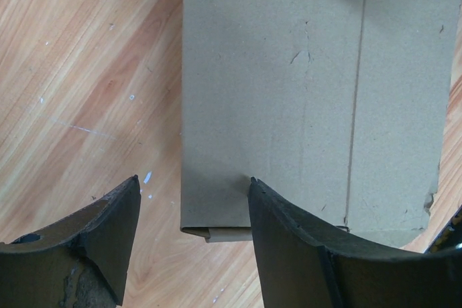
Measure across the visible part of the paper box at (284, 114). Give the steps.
Physical size: about 14.2 cm
Edge pixels: (182, 113), (443, 116)
Apparent size = sqrt((443 - 182)^2 + (116 - 113)^2) = 261 px
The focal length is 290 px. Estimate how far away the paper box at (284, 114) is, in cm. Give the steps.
Depth = focal length * physical size / apparent size = 290 * 14.2 / 261 = 15.8 cm
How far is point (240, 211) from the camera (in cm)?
15.1
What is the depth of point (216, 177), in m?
0.15
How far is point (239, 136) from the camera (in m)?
0.15
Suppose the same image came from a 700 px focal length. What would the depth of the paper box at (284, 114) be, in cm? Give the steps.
Depth = focal length * physical size / apparent size = 700 * 14.2 / 261 = 38.1 cm
